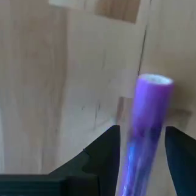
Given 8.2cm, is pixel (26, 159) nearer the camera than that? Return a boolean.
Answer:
false
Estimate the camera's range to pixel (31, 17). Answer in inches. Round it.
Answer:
Around 4in.
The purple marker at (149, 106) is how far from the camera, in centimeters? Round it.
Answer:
About 10cm from the camera.
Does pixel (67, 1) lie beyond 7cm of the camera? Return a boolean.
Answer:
true
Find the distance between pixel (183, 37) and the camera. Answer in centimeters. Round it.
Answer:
The depth is 10cm.
